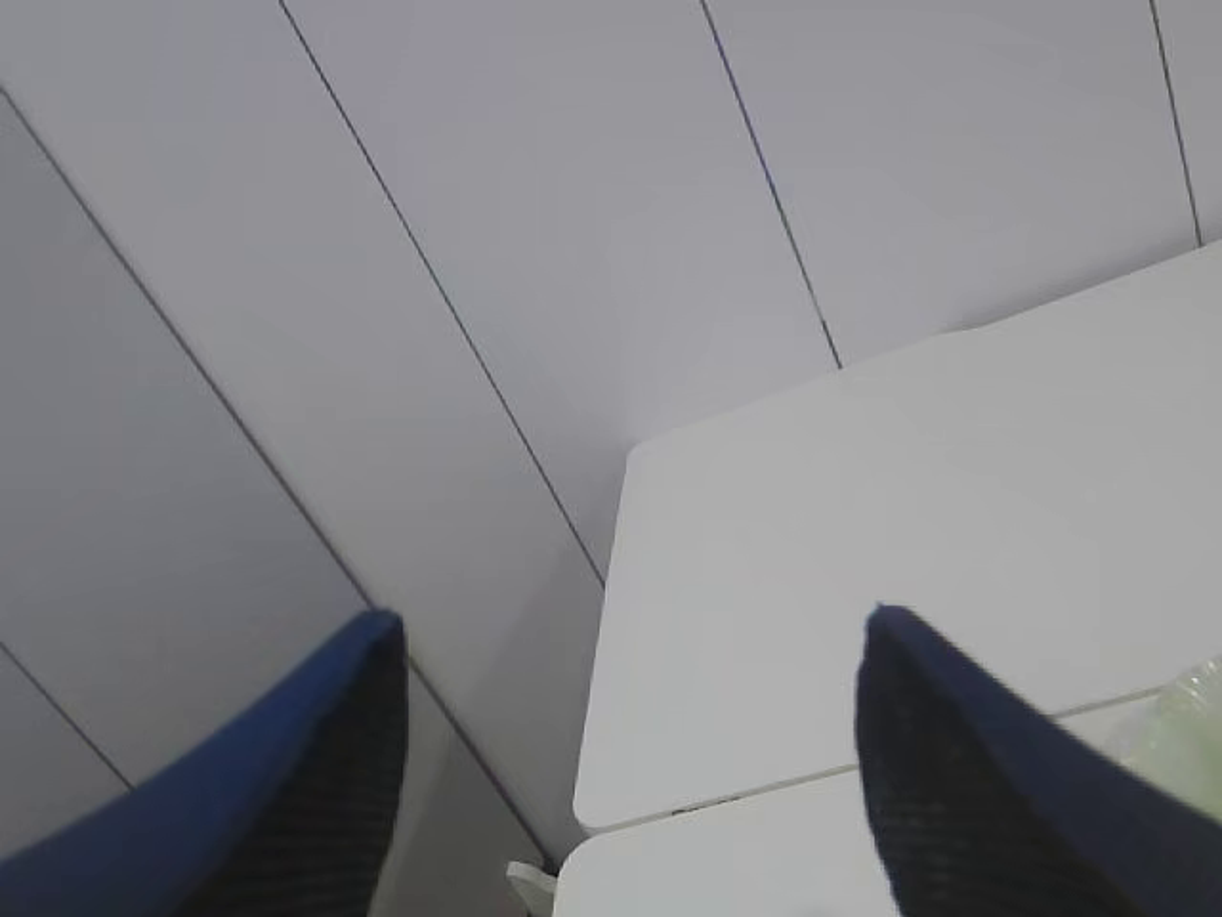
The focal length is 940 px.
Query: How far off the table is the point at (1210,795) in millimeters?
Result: 23
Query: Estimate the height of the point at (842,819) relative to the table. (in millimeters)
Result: 0
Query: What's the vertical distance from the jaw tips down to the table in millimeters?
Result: 406
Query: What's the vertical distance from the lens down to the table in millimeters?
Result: 479
